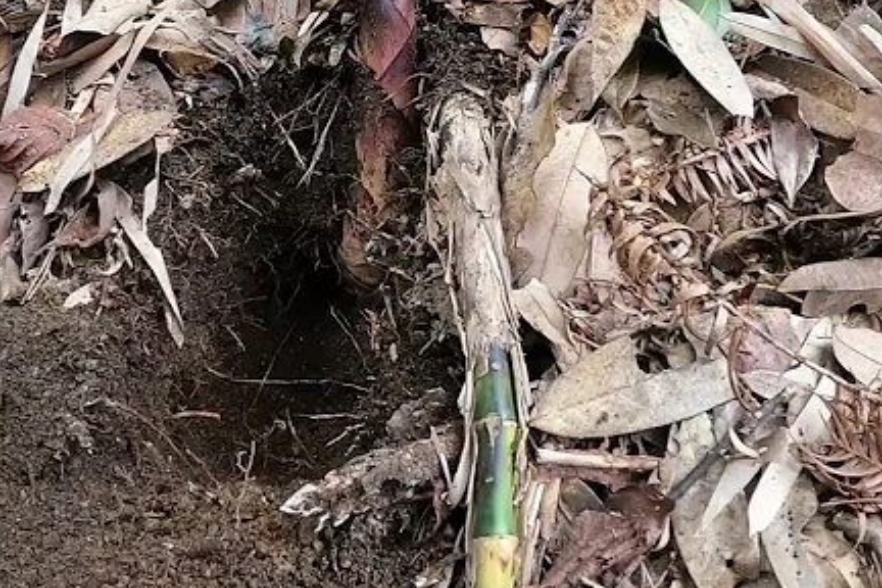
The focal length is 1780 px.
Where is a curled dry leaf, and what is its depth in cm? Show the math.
Position in the image: (562, 207)
Endpoints: (542, 282), (584, 123)
Size in pixels = √((584 − 542)² + (282 − 123)²) = 164 px
Real size ≈ 9.1 cm
Distance from the camera = focal length × real size / size in pixels = 1780 × 9.1 / 164 = 98.8 cm
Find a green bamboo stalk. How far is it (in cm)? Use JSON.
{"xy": [493, 493], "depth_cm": 86.8}
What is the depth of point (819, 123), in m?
1.02
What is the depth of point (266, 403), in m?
1.07
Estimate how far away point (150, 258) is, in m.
1.03
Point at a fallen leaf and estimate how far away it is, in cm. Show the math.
Position in the image: (629, 401)
Endpoints: (531, 415), (729, 386)
Size in pixels = √((729 − 531)² + (415 − 386)²) = 200 px
Real size ≈ 10.2 cm
Distance from the camera = focal length × real size / size in pixels = 1780 × 10.2 / 200 = 90.8 cm
